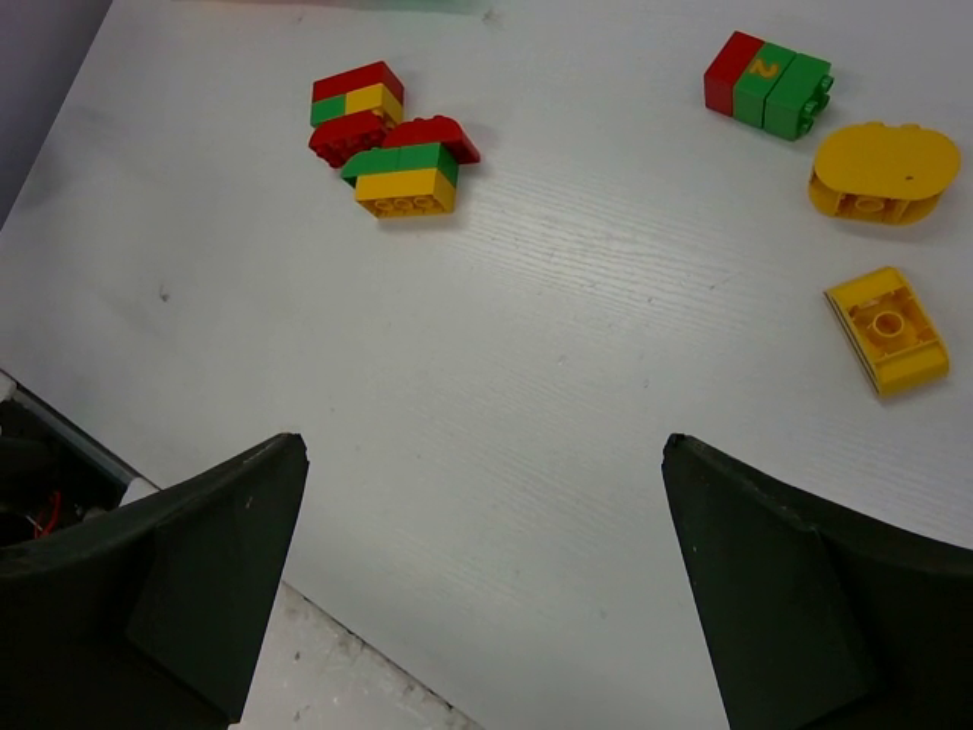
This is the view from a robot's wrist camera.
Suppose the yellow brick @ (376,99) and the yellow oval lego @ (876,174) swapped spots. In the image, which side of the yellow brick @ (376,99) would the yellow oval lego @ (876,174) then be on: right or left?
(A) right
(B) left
B
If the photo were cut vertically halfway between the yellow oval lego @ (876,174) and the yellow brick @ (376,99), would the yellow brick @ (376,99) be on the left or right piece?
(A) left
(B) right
A
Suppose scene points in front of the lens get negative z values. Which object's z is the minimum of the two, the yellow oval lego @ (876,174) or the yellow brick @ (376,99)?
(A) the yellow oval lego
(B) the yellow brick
B
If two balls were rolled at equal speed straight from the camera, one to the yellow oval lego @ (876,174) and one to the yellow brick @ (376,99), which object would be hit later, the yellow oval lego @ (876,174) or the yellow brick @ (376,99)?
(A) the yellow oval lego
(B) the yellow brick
B
